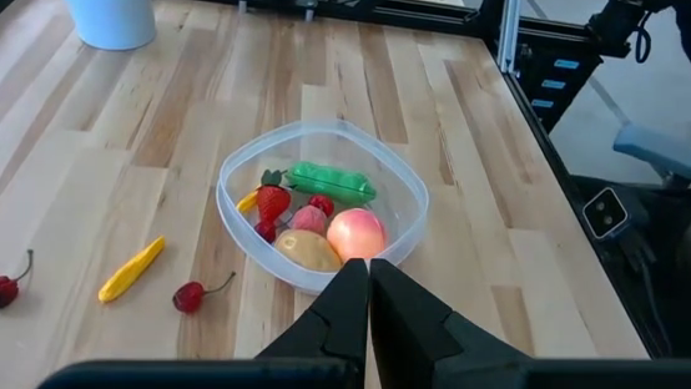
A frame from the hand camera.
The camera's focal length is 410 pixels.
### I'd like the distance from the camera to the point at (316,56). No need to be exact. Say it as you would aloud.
Twenty-three inches.

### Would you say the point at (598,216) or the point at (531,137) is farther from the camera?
The point at (531,137).

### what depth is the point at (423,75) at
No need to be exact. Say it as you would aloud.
Twenty-four inches.

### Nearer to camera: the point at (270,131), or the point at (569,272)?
The point at (569,272).

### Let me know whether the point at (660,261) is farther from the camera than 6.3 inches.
Yes.

